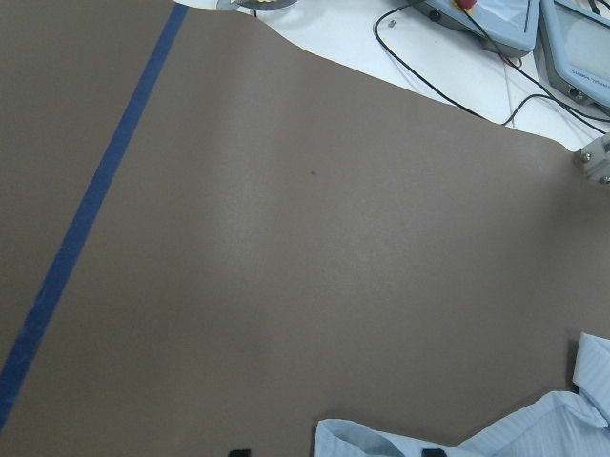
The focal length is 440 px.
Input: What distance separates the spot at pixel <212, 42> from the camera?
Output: About 326 millimetres.
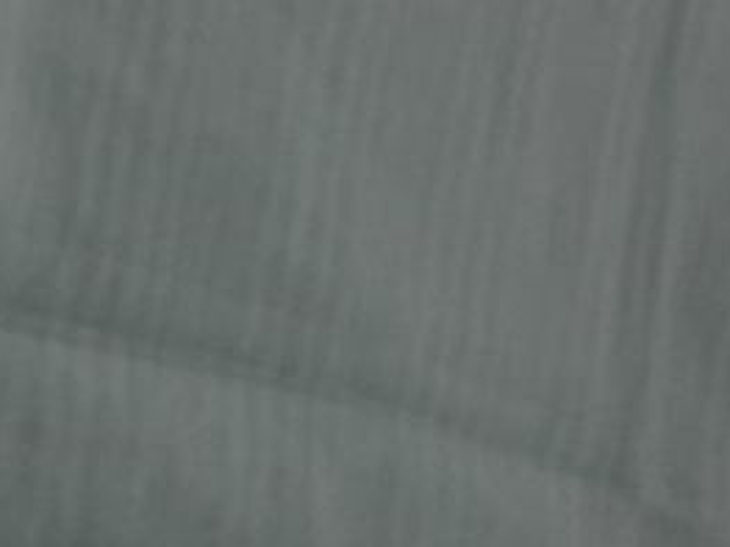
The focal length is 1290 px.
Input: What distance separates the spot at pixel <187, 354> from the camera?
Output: About 223 millimetres.
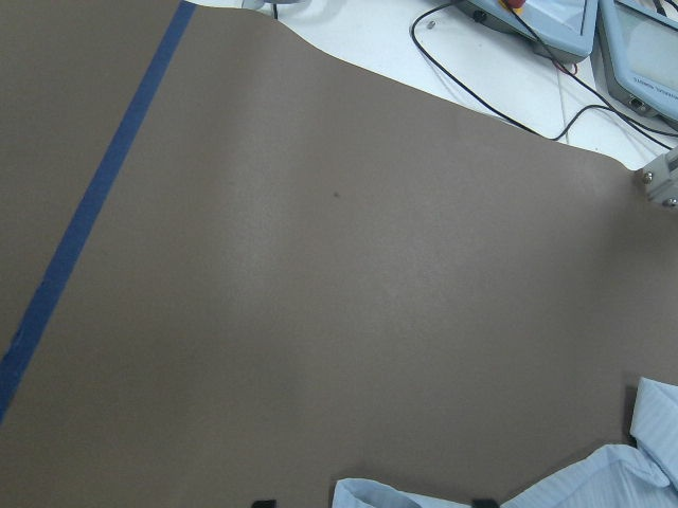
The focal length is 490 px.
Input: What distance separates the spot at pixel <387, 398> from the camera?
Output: About 247 millimetres.
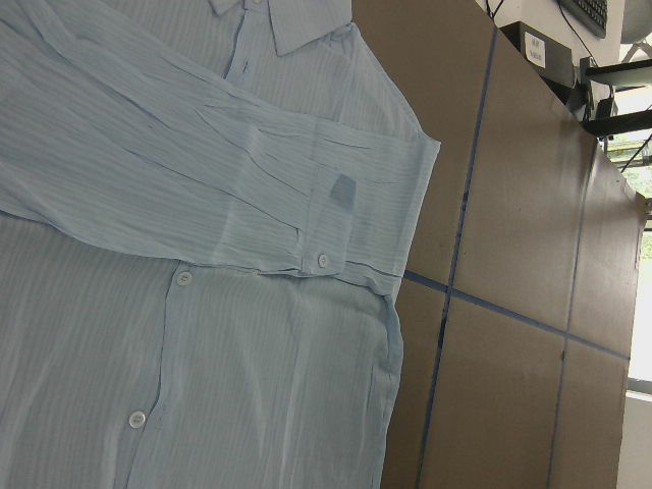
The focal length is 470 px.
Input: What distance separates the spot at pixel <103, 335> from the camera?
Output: About 337 millimetres.
